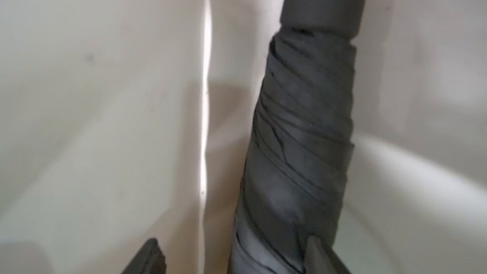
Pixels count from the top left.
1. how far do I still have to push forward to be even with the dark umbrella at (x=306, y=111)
1.8 cm
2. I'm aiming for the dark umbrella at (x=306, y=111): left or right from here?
right
